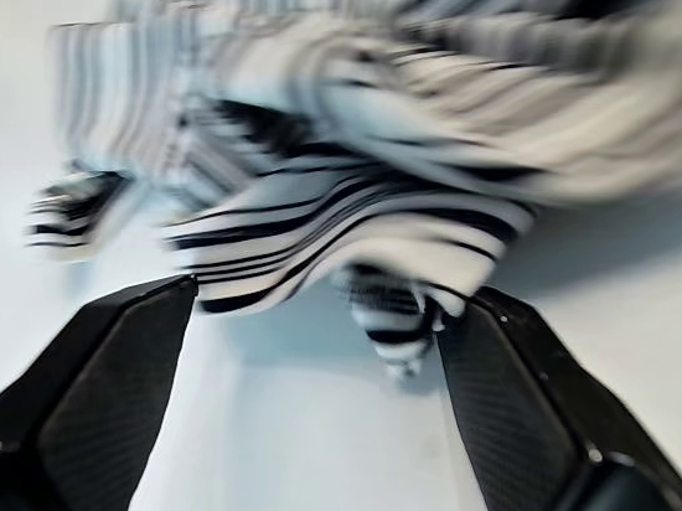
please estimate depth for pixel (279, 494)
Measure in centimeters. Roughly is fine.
Roughly 10 centimeters
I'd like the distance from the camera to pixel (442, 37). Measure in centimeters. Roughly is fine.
Roughly 10 centimeters
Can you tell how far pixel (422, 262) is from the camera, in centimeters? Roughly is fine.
Roughly 8 centimeters
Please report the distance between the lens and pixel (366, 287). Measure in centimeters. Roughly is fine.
Roughly 9 centimeters
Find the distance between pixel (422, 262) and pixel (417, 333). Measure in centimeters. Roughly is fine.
Roughly 2 centimeters
